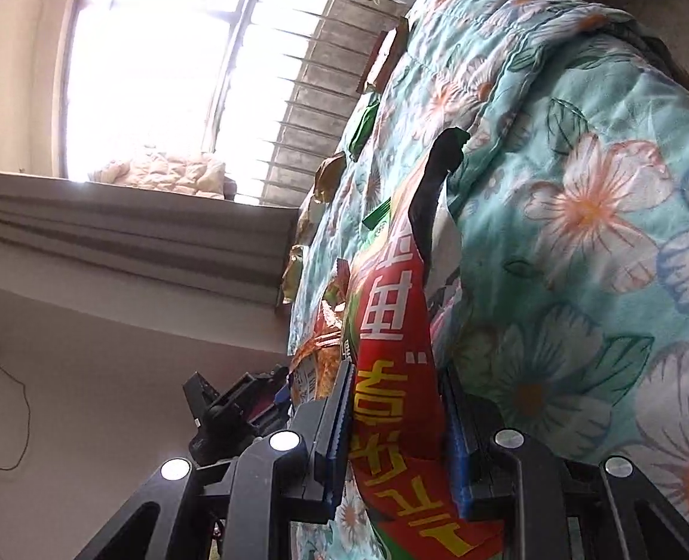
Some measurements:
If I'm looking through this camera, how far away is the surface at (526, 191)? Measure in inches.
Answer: approx. 5.8 inches
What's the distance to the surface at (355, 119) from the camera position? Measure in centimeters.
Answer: approx. 47.6 centimeters
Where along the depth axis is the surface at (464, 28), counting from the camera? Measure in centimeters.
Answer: approx. 21.0 centimeters
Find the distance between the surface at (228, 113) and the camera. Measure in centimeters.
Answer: approx. 217.4 centimeters
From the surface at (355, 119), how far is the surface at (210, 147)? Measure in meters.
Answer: approx. 2.141 meters
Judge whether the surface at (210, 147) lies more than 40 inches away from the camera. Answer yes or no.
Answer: yes
